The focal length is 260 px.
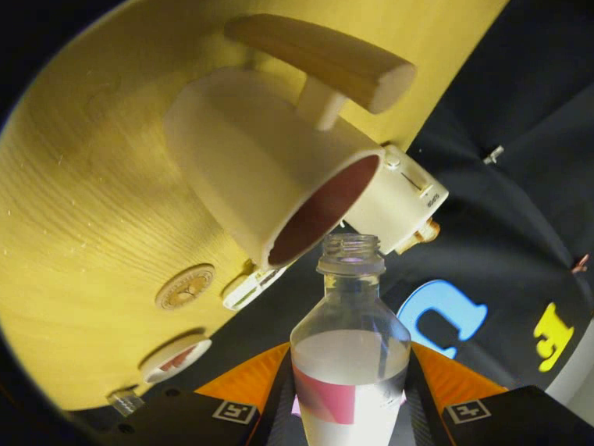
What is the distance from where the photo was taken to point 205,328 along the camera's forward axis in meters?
0.442

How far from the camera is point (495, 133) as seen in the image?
723mm

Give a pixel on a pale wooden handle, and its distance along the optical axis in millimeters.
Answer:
[325, 59], 69 millimeters

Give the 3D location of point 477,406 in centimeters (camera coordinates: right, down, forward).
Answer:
(5.3, 6.8, 4.5)

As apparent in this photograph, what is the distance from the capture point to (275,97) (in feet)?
0.356

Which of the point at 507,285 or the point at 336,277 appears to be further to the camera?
the point at 507,285

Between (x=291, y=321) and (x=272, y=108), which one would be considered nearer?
(x=272, y=108)

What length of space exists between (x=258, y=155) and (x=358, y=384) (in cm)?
11.3

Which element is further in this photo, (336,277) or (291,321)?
(291,321)

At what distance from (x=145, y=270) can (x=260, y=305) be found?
51.5 cm

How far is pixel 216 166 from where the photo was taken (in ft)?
0.332

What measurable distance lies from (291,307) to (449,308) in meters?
0.497

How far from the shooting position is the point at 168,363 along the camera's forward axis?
35.8 centimetres

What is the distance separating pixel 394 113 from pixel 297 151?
17.08 inches

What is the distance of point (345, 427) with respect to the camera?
87mm

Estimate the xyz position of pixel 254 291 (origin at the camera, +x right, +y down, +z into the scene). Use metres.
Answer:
(-0.077, 0.132, 0.421)

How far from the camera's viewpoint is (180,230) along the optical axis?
21.9cm

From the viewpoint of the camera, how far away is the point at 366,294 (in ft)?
0.356
